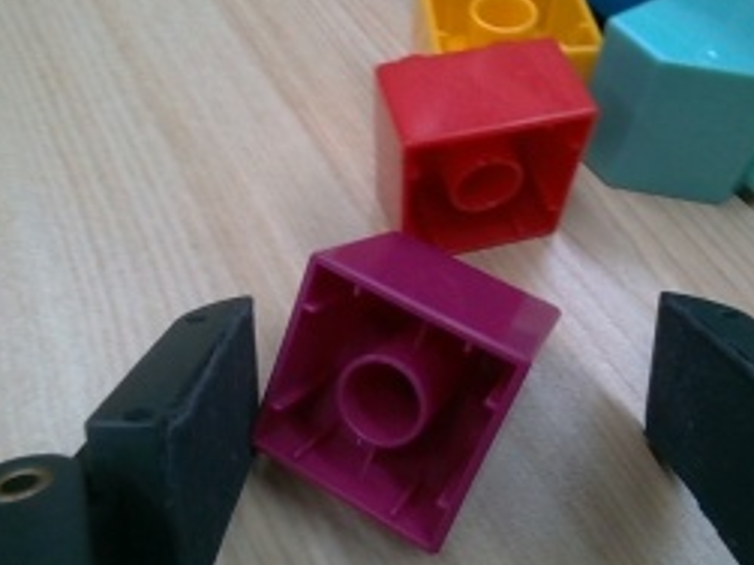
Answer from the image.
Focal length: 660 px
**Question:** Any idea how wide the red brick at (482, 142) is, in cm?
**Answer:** I'd say 3.2cm.

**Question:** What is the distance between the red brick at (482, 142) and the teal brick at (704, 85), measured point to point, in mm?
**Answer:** 39mm or so.

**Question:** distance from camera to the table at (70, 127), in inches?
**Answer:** Somewhere near 5.5in.

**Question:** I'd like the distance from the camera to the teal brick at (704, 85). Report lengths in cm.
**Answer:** The camera is 10.9cm from the teal brick at (704, 85).

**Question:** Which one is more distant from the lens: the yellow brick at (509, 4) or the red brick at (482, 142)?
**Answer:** Farther: the yellow brick

